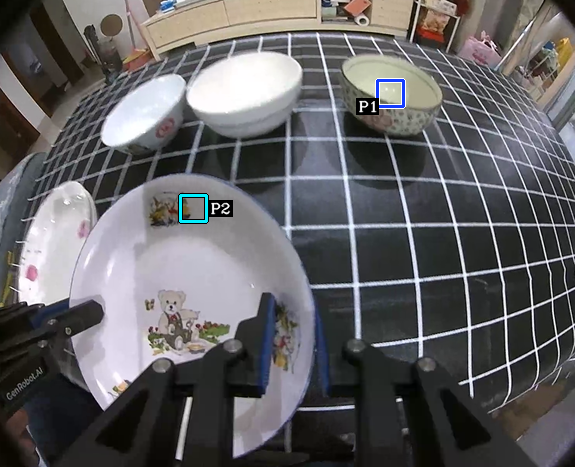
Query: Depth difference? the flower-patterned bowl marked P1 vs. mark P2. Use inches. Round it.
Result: About 3 in further away.
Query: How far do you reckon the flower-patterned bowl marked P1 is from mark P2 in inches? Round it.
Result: I get 10 in.
